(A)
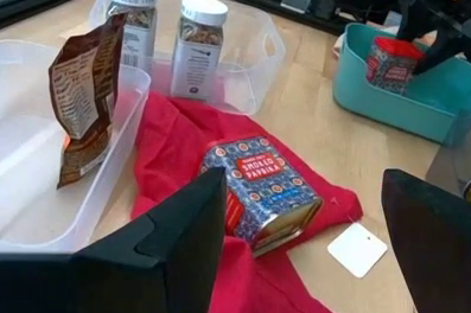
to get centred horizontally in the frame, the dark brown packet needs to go right.
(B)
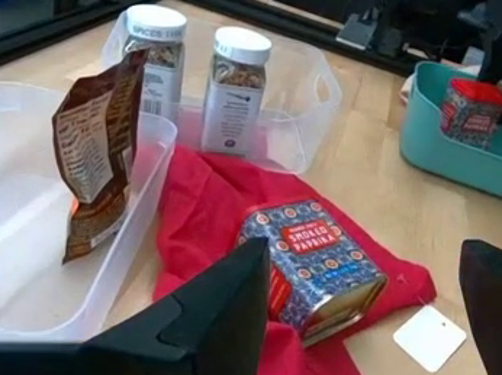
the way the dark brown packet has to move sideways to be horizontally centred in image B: right.
